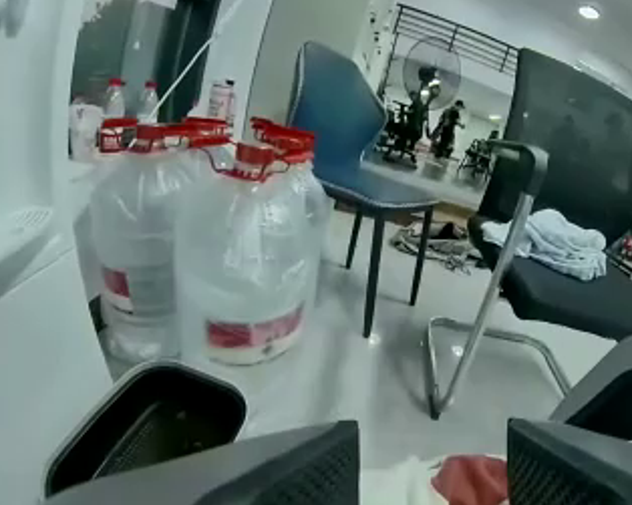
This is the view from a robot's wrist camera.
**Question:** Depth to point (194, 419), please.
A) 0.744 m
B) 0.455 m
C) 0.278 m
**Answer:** B) 0.455 m

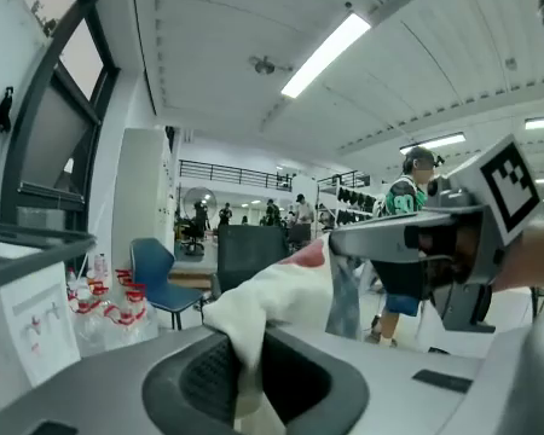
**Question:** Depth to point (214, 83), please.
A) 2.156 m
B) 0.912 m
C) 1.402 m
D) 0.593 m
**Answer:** A) 2.156 m

